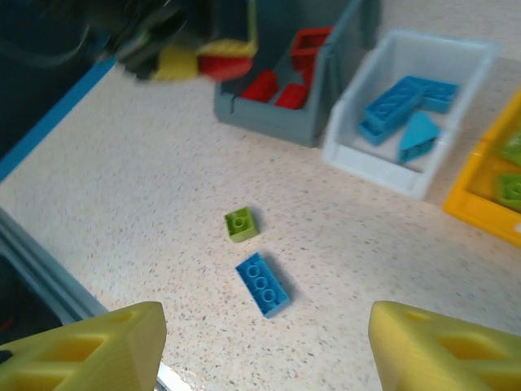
If you had to point to where the orange-yellow container at pixel (x=470, y=201) isn't, would you point left or right of centre?
left
Suppose the image is mirrored across its horizontal midline. Is the white bin at pixel (x=453, y=60) then left or right of centre?
right
